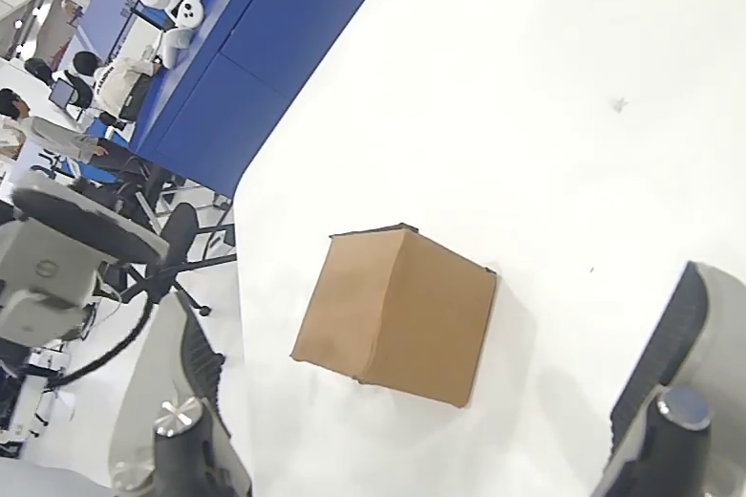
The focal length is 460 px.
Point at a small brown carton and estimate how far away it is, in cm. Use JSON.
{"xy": [395, 315], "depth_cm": 23.7}
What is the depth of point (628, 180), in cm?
24.9
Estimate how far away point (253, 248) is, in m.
0.573
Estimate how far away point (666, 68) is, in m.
0.258
